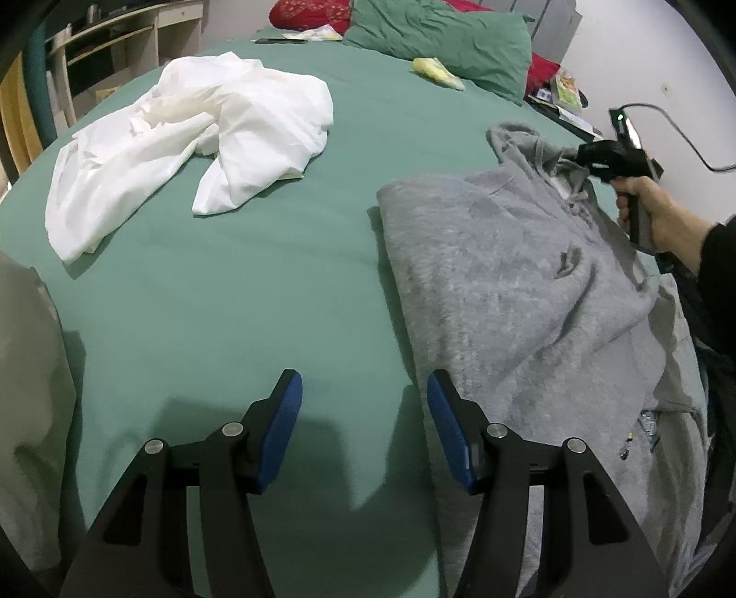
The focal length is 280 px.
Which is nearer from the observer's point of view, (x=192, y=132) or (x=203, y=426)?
(x=203, y=426)

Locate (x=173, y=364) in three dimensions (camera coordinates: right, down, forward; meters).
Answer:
(-0.103, 0.031, 0.123)

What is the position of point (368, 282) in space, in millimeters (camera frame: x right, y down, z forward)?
(1, -13, 166)

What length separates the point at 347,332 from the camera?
0.149 m

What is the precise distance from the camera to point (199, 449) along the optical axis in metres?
0.066

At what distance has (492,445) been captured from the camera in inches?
2.68

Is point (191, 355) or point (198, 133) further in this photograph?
point (198, 133)

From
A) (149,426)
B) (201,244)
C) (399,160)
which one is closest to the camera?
(149,426)

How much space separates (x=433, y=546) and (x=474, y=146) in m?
0.408

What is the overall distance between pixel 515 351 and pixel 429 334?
44mm

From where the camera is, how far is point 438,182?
16.7 centimetres

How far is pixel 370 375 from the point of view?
140mm

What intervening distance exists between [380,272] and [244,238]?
8.8 centimetres

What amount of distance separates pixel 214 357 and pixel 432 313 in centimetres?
11.1

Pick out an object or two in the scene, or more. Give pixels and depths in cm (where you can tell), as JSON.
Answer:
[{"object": "green bed sheet", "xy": [258, 294], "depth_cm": 14.9}, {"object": "green pillow", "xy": [441, 36]}, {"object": "crumpled white garment", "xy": [193, 147], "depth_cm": 18.7}, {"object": "yellow packet", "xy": [437, 71], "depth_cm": 50.5}, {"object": "grey hoodie", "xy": [520, 285]}]

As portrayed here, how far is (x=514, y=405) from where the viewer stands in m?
0.124

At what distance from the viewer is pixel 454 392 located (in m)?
0.096

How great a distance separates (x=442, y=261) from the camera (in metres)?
0.139
